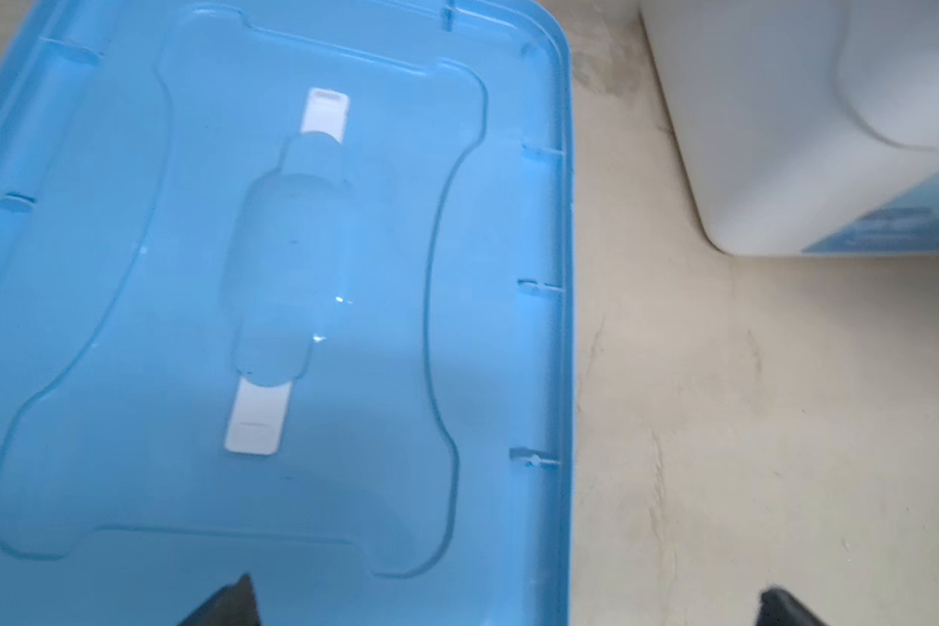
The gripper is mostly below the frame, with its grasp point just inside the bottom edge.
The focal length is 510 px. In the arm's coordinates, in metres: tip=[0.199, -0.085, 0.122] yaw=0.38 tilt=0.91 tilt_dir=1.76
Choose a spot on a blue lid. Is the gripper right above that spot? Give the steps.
Blue lid: at (118, 283)
Spot straight below the gripper: (429, 597)
Gap right in the picture ≈ -0.127 m
Gap up in the picture ≈ 0.105 m
Picture right, in the arm's axes = (cos(yaw), sin(yaw)) = (cos(0.38), sin(0.38)) = (0.929, 0.371)
Picture up, in the arm's axes = (-sin(yaw), cos(yaw)) = (-0.371, 0.929)
Move = gap right × picture right + gap up × picture up = -0.127 × (0.929, 0.371) + 0.105 × (-0.371, 0.929) = (-0.157, 0.050) m
New position = tip + move = (0.199, -0.085) + (-0.157, 0.050) = (0.042, -0.035) m
Length of the move = √((-0.157)² + 0.050²) = 0.165 m
Lined up (within 0.02 m)? 0.165 ≥ 0.02, so no
